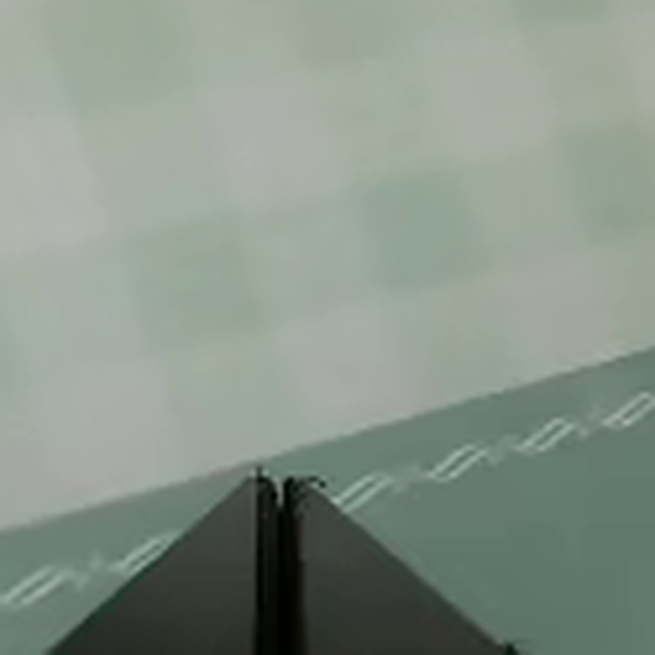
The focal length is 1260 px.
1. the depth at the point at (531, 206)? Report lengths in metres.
0.420m
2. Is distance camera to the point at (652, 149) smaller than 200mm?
no
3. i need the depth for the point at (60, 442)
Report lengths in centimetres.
35.7cm
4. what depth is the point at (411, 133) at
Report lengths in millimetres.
406mm
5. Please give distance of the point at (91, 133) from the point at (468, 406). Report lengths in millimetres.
146mm
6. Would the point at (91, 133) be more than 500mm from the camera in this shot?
no
